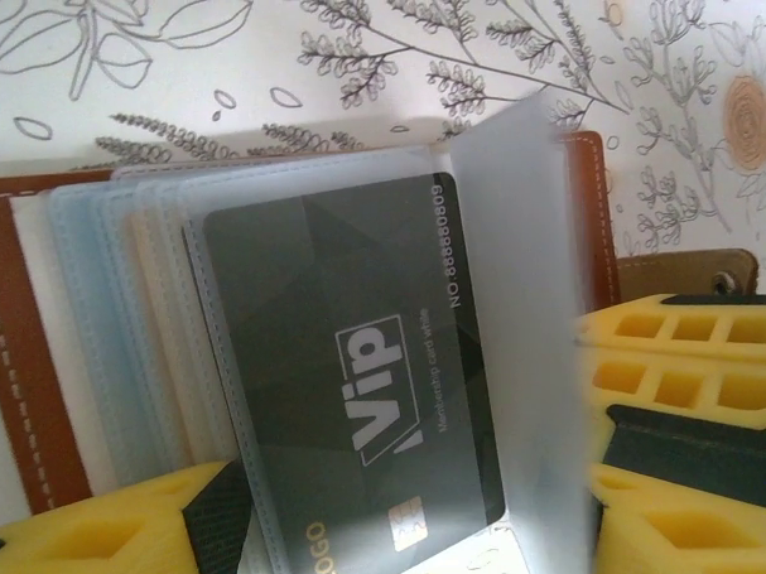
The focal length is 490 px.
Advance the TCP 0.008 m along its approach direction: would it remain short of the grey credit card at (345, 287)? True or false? True.
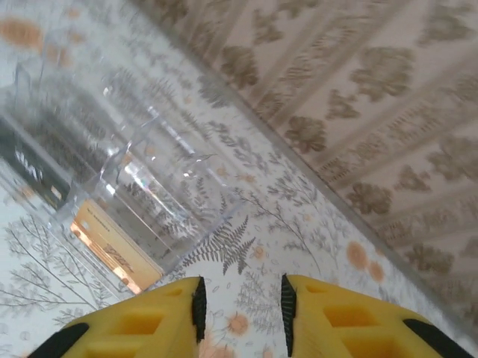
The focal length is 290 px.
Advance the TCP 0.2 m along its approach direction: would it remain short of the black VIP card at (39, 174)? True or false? False.
